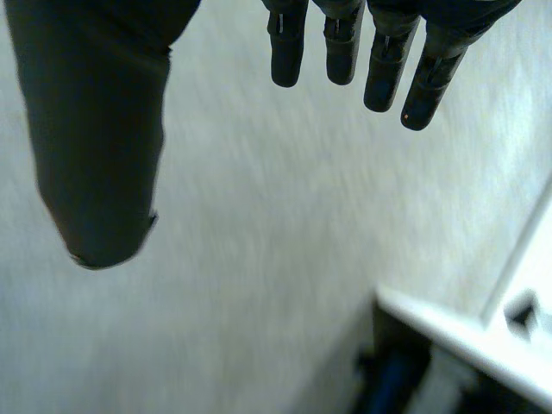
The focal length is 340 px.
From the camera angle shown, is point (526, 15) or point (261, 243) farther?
point (526, 15)

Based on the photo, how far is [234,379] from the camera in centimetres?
85.5

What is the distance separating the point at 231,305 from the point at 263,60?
0.525 m

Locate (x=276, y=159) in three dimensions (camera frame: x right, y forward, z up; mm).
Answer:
(7, 721, 95)

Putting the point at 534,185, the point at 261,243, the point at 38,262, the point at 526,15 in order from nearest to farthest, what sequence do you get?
the point at 38,262, the point at 261,243, the point at 526,15, the point at 534,185

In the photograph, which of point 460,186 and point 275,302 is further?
point 460,186

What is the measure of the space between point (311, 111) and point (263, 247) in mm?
320

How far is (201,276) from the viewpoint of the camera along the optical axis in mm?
703

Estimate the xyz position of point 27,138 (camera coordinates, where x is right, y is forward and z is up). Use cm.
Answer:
(-34.5, 47.2, 9.2)

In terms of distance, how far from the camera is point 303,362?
1000 mm

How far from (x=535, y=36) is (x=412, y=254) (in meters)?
0.862

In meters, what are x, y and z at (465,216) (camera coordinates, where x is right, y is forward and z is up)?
(0.743, 1.304, -0.049)

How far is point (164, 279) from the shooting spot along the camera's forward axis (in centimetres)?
65.7

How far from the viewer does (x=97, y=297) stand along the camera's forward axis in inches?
23.35

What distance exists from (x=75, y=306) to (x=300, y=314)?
554mm

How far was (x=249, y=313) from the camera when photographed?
2.669 ft

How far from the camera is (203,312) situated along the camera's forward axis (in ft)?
2.417

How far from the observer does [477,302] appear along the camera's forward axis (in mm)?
1679

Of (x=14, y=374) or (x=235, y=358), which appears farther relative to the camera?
(x=235, y=358)

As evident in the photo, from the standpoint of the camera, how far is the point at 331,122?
0.777m

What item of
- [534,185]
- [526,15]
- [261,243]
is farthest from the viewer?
[534,185]

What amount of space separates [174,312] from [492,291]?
1694mm

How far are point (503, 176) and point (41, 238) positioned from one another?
1.575 meters
